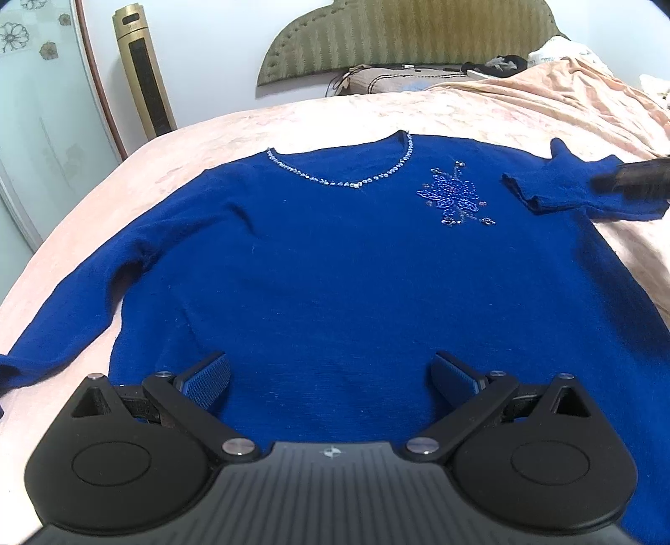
Q1. delta depth the spot at pixel [295, 243] vs the spot at pixel [391, 341]?
[A] 0.072 m
[B] 0.127 m
[C] 0.041 m
A1. [A] 0.072 m

Q2. delta depth the spot at pixel [334, 245] vs the spot at pixel [496, 405]?
[A] 0.256 m
[B] 0.152 m
A2. [B] 0.152 m

Q3. delta depth the spot at pixel [124, 139] vs the spot at pixel [91, 395]?
[A] 1.797 m
[B] 0.662 m
[C] 1.091 m
[D] 0.402 m
A3. [C] 1.091 m

